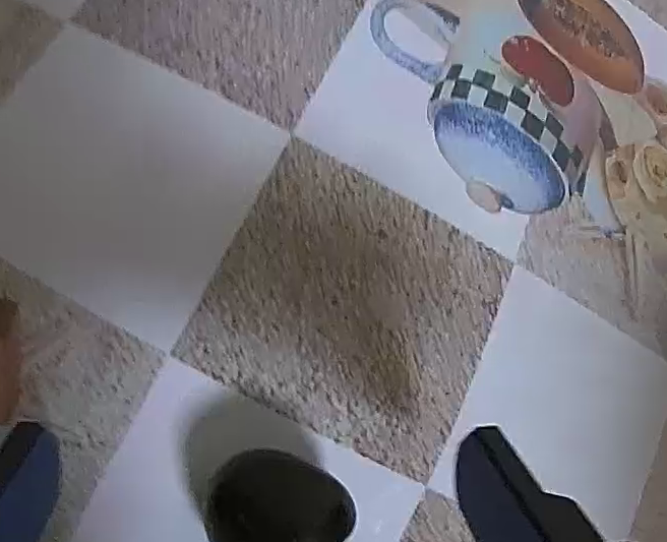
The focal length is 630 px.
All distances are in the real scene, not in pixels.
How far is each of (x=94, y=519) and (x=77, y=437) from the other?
18 millimetres

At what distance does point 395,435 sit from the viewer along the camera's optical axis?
0.140 meters

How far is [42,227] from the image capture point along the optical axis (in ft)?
0.424

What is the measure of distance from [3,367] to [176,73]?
0.269 ft

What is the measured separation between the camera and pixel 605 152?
177 mm

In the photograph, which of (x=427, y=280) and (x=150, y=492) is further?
(x=427, y=280)

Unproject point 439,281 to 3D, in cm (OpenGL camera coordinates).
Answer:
(2.6, -0.3, -15.2)

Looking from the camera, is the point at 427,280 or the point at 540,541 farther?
the point at 427,280

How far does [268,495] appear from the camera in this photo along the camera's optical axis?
0.365ft

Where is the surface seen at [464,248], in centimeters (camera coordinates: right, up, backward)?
(3.3, 0.6, -15.7)

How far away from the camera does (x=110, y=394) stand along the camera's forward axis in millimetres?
125

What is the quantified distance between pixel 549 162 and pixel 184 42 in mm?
106

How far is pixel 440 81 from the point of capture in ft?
0.545

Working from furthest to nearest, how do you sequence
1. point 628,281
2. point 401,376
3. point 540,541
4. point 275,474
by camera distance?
point 628,281 > point 401,376 > point 275,474 > point 540,541

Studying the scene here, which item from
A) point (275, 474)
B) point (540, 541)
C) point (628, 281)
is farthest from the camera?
point (628, 281)

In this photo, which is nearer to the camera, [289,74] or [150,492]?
[150,492]

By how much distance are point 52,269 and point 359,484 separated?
84mm

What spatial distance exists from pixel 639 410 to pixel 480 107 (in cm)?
9.7

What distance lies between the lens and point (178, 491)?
0.124m

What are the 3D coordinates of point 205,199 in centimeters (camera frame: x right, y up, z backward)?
(-2.9, 1.6, -14.1)

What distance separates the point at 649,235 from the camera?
0.175 metres

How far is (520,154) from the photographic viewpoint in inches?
6.61

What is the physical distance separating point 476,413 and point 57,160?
0.117m
